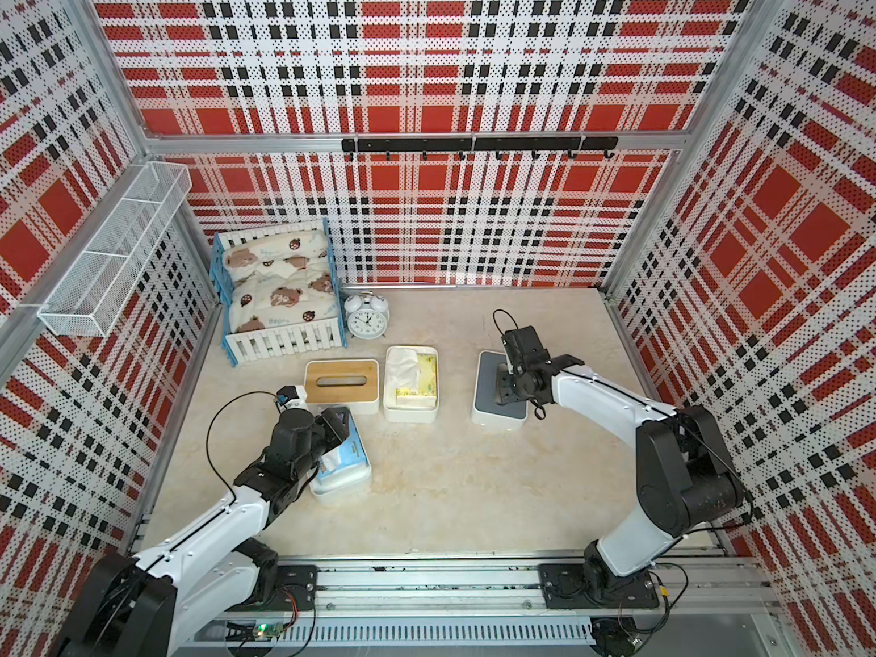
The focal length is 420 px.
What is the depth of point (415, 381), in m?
0.961
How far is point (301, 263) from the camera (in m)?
1.159
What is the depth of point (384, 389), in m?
0.954
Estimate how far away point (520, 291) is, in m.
1.268
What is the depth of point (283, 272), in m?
1.151
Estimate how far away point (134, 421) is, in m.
0.898
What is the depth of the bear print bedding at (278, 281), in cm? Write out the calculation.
True size ≈ 24.0 cm
Endpoints: (271, 237), (286, 325)
Size in the image = √((286 − 271)² + (325 − 237)²) = 89 px
Depth = focal length × true size / size in the image = 420 × 24.0 / 89 = 113.3 cm
